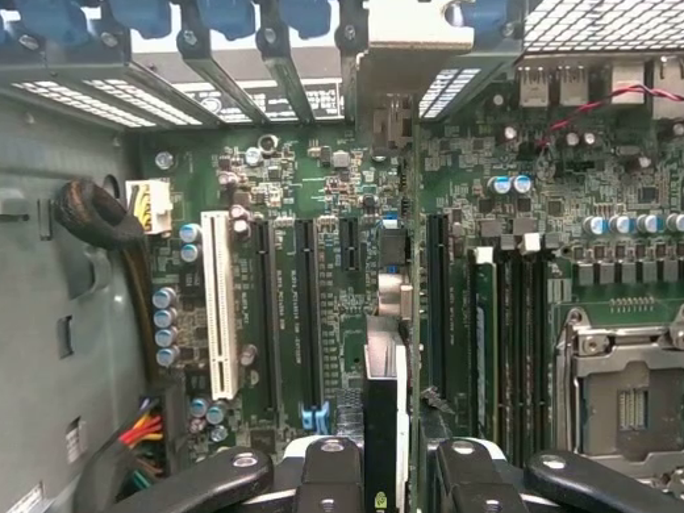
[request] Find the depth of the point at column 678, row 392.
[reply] 247 mm.
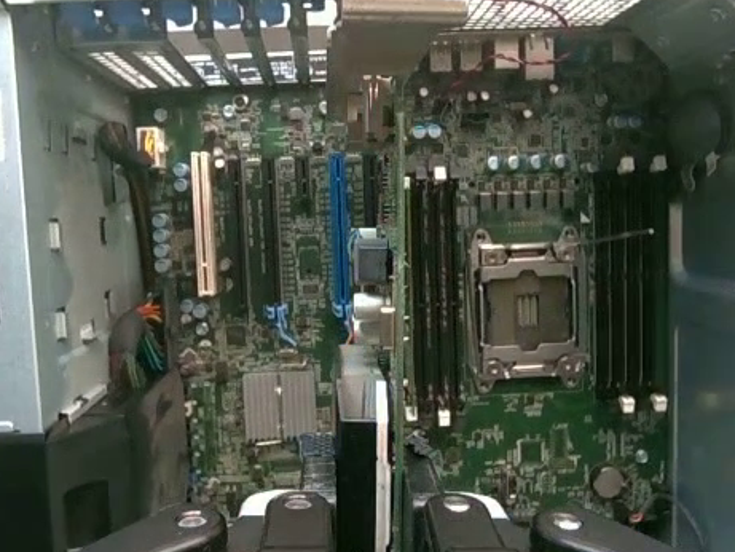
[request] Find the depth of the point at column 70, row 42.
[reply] 263 mm.
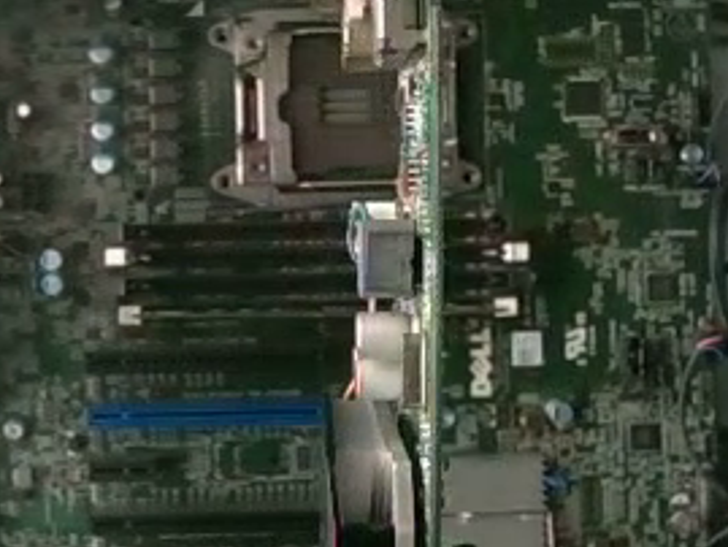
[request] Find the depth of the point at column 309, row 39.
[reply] 405 mm.
